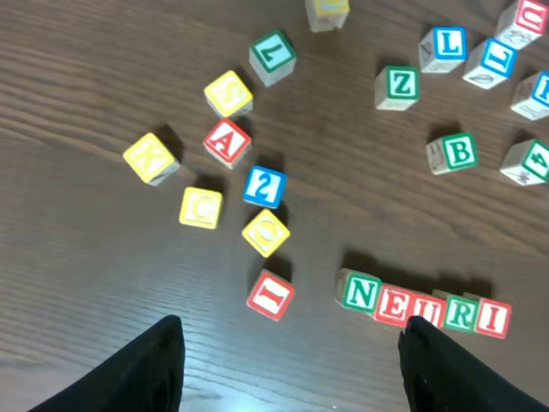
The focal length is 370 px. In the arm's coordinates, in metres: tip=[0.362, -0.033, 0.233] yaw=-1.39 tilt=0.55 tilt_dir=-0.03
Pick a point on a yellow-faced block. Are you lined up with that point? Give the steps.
Yellow-faced block: pixel (265, 232)
Going straight down, the gripper lands at: (253, 265)
Error right in the image ≈ 0.008 m
Error up in the image ≈ 0.029 m
Image right, in the arm's axes = (cos(yaw), sin(yaw)) = (cos(-1.39), sin(-1.39)) = (0.180, -0.984)
Image up, in the arm's axes = (-sin(yaw), cos(yaw)) = (0.984, 0.180)
Move = error right × image right + error up × image up = 0.008 × (0.180, -0.984) + 0.029 × (0.984, 0.180) = (0.030, -0.003) m
Goal = tip + move = (0.362, -0.033) + (0.030, -0.003) = (0.392, -0.036) m
Length of the move = √(0.030² + (-0.003)²) = 0.030 m
Lined up (within 0.02 m)? 0.030 ≥ 0.02, so no
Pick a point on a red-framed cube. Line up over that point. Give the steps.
Red-framed cube: pixel (272, 291)
Going straight down, the gripper lands at: (253, 265)
Error right in the image ≈ 0.015 m
Error up in the image ≈ -0.019 m
Image right, in the arm's axes = (cos(yaw), sin(yaw)) = (cos(-1.39), sin(-1.39)) = (0.180, -0.984)
Image up, in the arm's axes = (-sin(yaw), cos(yaw)) = (0.984, 0.180)
Move = error right × image right + error up × image up = 0.015 × (0.180, -0.984) + (-0.019) × (0.984, 0.180) = (-0.016, -0.018) m
Goal = tip + move = (0.362, -0.033) + (-0.016, -0.018) = (0.346, -0.051) m
Length of the move = √((-0.016)² + (-0.018)²) = 0.024 m
Lined up before the move (within 0.02 m)? 0.024 ≥ 0.02, so no
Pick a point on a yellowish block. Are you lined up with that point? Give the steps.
Yellowish block: pixel (230, 97)
Going straight down, the gripper lands at: (253, 265)
Error right in the image ≈ -0.023 m
Error up in the image ≈ 0.140 m
Image right, in the arm's axes = (cos(yaw), sin(yaw)) = (cos(-1.39), sin(-1.39)) = (0.180, -0.984)
Image up, in the arm's axes = (-sin(yaw), cos(yaw)) = (0.984, 0.180)
Move = error right × image right + error up × image up = -0.023 × (0.180, -0.984) + 0.140 × (0.984, 0.180) = (0.134, 0.048) m
Goal = tip + move = (0.362, -0.033) + (0.134, 0.048) = (0.496, 0.015) m
Length of the move = √(0.134² + 0.048²) = 0.142 m
Lined up (within 0.02 m)? 0.142 ≥ 0.02, so no
